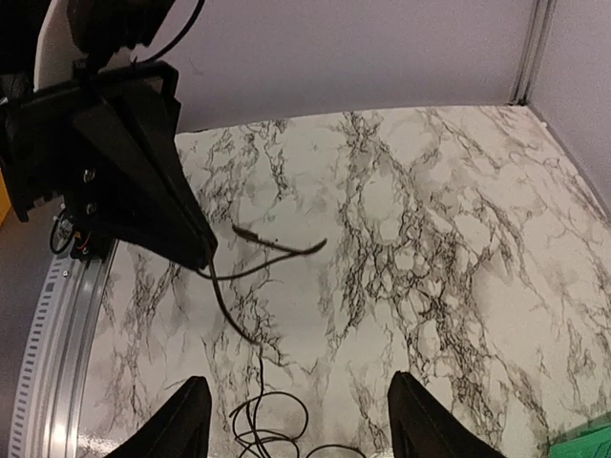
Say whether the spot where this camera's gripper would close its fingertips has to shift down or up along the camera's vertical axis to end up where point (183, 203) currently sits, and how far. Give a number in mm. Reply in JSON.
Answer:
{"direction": "up", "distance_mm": 61}

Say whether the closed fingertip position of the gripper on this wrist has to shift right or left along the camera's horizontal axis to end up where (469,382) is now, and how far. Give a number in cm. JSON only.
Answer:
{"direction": "right", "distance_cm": 15.8}

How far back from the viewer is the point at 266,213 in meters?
0.408

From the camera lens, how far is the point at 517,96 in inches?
21.21

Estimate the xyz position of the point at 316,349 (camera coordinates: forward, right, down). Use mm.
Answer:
(297, 18, 116)

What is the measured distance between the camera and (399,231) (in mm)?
367

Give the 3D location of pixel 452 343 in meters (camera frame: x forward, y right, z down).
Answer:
(0.280, 0.148, 0.113)

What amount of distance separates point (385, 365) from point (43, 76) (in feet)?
1.065

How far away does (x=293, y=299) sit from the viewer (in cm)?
33.3

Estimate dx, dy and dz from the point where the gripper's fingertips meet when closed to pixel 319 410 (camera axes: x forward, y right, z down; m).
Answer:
(0.168, 0.018, 0.111)

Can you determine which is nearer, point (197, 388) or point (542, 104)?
point (197, 388)

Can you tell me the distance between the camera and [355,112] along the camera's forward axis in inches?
20.47

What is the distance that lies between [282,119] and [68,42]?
0.445 metres

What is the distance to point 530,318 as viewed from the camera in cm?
27.8

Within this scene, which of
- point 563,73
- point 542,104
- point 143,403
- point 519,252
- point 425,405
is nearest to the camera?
point 425,405

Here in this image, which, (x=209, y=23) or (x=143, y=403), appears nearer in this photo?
(x=143, y=403)

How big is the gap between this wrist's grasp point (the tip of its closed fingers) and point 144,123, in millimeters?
120

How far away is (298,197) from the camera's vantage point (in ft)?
1.373

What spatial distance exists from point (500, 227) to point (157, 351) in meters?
0.419

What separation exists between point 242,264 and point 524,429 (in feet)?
1.125

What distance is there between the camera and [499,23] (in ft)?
1.435

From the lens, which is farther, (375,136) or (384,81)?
(384,81)

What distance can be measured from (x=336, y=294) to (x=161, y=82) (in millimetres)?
255

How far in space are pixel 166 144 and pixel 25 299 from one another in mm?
453

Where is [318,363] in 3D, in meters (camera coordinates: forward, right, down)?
(0.289, 0.019, 0.127)

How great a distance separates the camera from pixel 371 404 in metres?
0.259

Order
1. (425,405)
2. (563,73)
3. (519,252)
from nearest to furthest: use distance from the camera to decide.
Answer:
(425,405) → (519,252) → (563,73)
